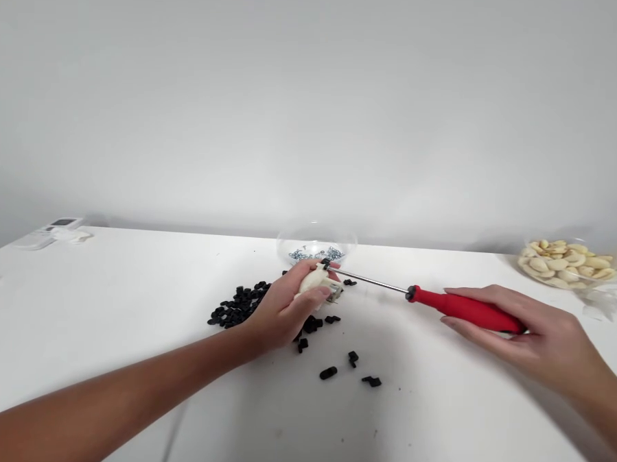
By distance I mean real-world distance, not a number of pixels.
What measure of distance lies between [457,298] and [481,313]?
0.03 meters

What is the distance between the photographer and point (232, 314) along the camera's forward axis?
0.31 m

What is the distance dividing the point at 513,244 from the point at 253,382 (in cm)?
62.9

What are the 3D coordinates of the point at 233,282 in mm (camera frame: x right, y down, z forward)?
(-125, 116, 360)

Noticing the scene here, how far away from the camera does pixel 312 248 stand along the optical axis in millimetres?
428

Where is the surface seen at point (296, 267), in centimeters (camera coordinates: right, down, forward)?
(-1.4, 6.2, 27.1)

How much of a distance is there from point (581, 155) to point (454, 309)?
564 mm

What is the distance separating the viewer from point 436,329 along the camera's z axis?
0.29 meters

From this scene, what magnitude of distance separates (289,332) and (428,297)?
159mm

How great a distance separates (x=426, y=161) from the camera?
48.7 centimetres

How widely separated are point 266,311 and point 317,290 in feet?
0.21

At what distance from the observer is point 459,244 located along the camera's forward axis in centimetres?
49.8

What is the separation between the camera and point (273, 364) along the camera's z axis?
259 millimetres

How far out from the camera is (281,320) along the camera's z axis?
0.721 feet

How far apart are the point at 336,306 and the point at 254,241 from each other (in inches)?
9.51

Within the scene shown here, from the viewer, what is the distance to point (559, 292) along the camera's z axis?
0.33m

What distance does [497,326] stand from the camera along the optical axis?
0.21m

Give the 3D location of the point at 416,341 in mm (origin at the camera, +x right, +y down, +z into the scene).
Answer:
(143, 195, 274)
